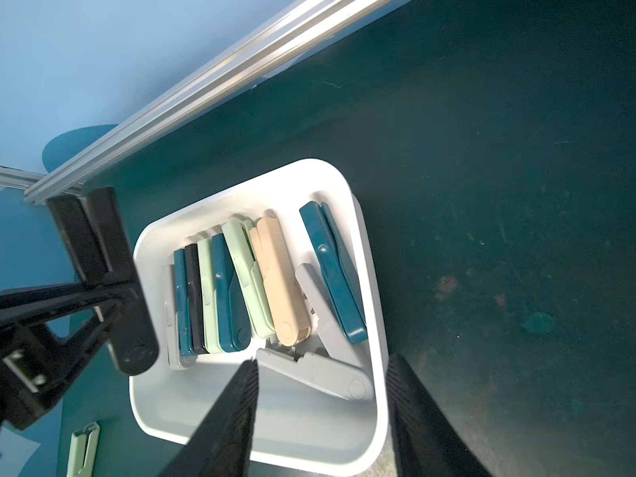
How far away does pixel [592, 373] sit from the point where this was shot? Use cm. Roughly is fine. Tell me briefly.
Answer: Pixel [592, 373] lies at roughly 20 centimetres from the camera.
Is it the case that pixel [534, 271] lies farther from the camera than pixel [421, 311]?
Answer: no
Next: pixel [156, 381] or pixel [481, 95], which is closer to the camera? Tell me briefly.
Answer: For pixel [156, 381] versus pixel [481, 95], closer to the camera is pixel [481, 95].
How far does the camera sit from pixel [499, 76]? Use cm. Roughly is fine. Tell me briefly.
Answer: The estimated depth of pixel [499, 76] from the camera is 25 centimetres.
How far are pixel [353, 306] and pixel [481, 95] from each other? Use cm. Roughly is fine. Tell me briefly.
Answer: The segment joining pixel [353, 306] and pixel [481, 95] has a length of 22 centimetres.
